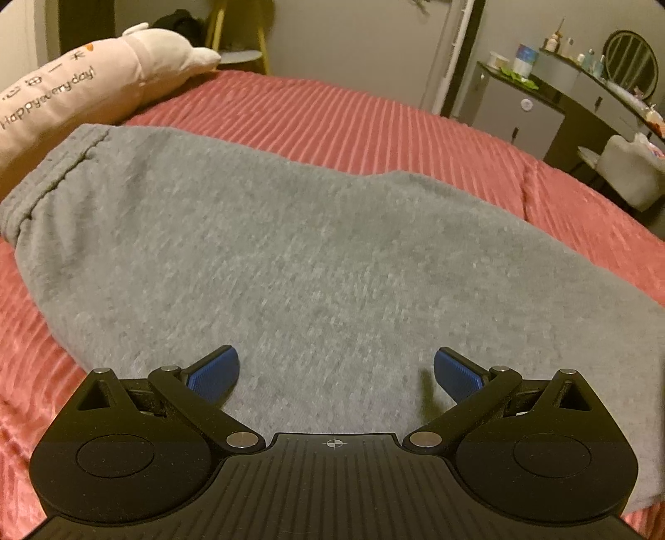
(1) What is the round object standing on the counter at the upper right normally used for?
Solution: It is a mirror, normally used for looking at your own reflection.
(2) What is the distance between the camera and the point at pixel column 240, row 57, in millimeters? Number only.
Solution: 1333
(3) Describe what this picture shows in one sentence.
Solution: A black two-fingered gripper with blue pads is in front of a grey piece of clothing laid on a red ribbed bedspread, with a printed pillow at the left and a counter holding bottles and a mirror in the background.
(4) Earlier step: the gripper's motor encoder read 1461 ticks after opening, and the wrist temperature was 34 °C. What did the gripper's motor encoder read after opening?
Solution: 1461 ticks
(5) What distance separates the spot at pixel column 438, row 63 from the camera, in millimeters? Number only.
Solution: 1305
(6) Could you tell me how far apart the point at pixel column 540, row 108 and the spot at pixel column 139, row 196 really are, in millimeters? Number only.
Solution: 1492
